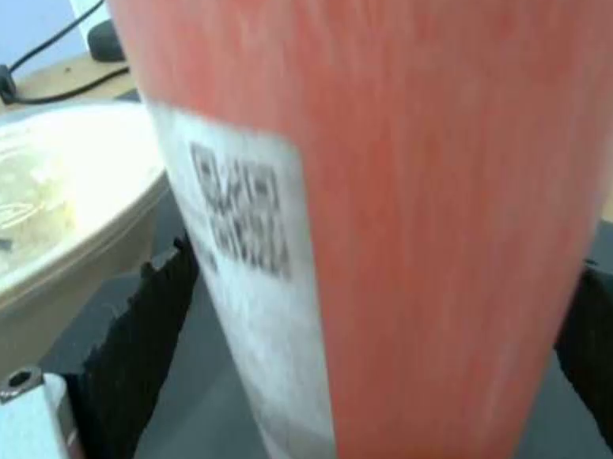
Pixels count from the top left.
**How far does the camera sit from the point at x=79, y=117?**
23.4 cm

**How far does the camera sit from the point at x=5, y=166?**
21.9 cm

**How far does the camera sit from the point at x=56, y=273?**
15.4 cm

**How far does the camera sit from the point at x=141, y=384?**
9.1 cm

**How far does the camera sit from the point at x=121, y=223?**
17.1 cm

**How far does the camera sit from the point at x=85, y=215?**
22.9 cm

